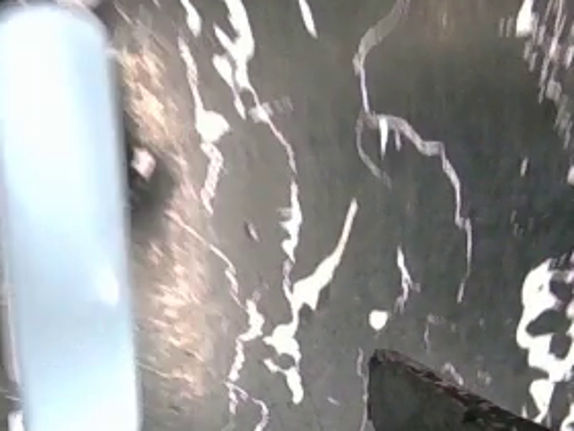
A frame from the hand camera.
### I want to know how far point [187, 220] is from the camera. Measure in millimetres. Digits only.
226

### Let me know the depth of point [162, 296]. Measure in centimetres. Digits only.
22.9

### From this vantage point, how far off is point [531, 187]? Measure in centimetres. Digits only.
26.4

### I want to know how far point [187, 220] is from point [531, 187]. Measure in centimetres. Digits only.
11.0

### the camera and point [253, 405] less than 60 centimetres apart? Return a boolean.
true

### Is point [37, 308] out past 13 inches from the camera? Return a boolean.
false

